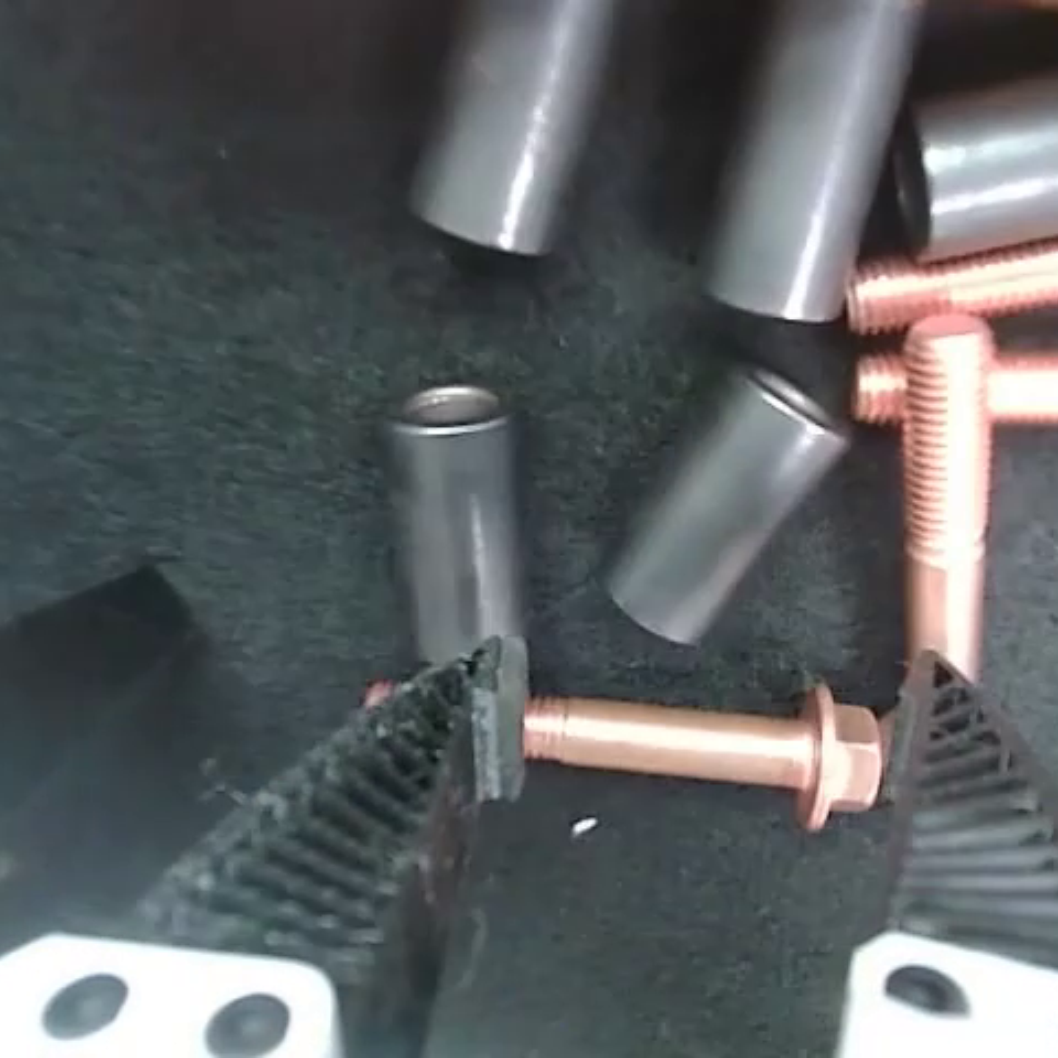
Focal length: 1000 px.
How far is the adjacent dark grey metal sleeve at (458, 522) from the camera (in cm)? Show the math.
True span ≈ 1.8 cm
Edges: (395, 528), (513, 517)
Span in pixels = √((513 − 395)² + (528 − 517)²) = 119 px
Distance from the camera = focal length × true span ÷ span in pixels = 1000 × 1.8 ÷ 119 = 15.1 cm
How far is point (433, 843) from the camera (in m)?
0.101
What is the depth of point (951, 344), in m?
0.123
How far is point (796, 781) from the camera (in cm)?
16.2
